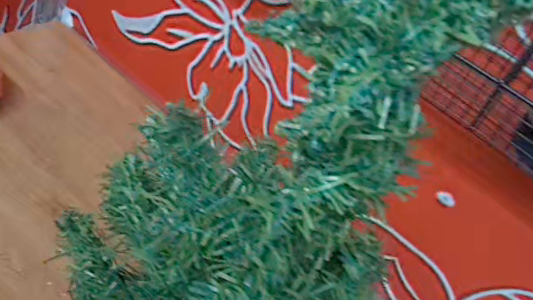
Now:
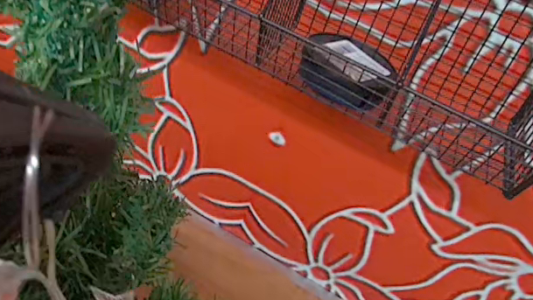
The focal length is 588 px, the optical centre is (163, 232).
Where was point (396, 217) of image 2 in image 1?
out of view
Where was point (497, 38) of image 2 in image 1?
out of view
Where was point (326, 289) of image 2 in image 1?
out of view
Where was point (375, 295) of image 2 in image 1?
out of view
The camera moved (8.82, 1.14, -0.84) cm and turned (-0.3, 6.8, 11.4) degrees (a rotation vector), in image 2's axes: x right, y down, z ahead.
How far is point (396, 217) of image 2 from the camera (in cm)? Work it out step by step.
Match in image 1: out of view, so can't triangulate
Depth by eye ≈ 66.8 cm
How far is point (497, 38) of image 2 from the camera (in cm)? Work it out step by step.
Match in image 1: out of view, so can't triangulate
Depth by eye ≈ 53.5 cm
